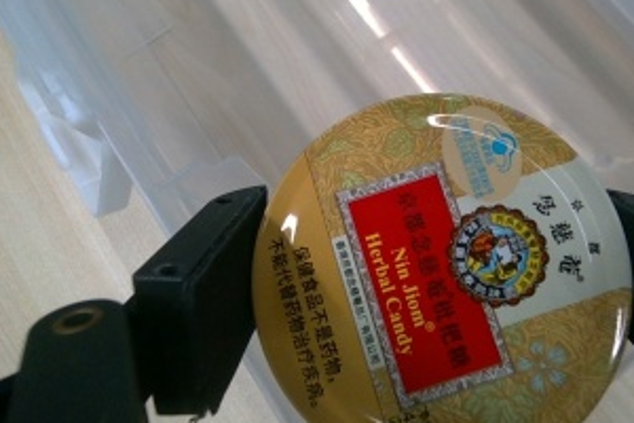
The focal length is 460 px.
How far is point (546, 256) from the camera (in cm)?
7.8
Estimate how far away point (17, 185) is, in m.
0.22
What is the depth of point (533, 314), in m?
0.08
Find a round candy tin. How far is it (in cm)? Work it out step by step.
Location: (444, 280)
Opposite edges: (254, 263), (628, 263)
Size in the image = 628 - 254 = 374 px
True size ~ 6.6 cm
Distance from the camera = focal length * true size / size in the image = 460 * 6.6 / 374 = 8.1 cm
